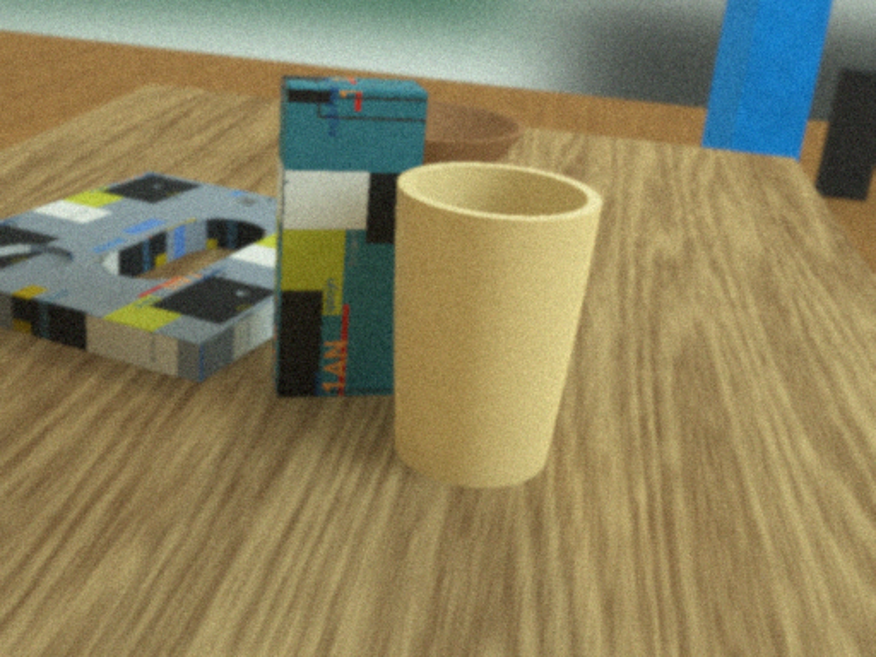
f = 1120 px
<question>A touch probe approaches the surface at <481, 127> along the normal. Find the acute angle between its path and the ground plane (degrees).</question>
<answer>34</answer>
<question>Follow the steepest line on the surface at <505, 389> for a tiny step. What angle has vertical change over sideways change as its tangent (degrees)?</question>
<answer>86</answer>
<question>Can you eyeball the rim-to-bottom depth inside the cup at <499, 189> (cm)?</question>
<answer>8.9</answer>
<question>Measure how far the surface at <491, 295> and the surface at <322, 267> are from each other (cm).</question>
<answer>8.3</answer>
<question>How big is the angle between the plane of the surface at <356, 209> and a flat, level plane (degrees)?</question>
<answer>90</answer>
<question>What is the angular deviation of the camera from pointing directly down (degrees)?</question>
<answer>68</answer>
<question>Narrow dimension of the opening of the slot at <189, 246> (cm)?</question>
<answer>4.2</answer>
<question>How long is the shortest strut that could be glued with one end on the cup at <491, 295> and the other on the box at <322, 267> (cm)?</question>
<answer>1.2</answer>
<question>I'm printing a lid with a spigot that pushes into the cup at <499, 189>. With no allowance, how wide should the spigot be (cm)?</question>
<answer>5.5</answer>
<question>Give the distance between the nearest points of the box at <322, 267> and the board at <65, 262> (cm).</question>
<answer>1.9</answer>
